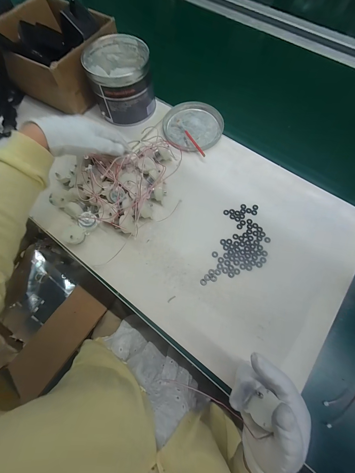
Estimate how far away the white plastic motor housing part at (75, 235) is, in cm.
34.7
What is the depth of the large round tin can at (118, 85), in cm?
42.8
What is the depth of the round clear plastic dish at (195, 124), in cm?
44.6
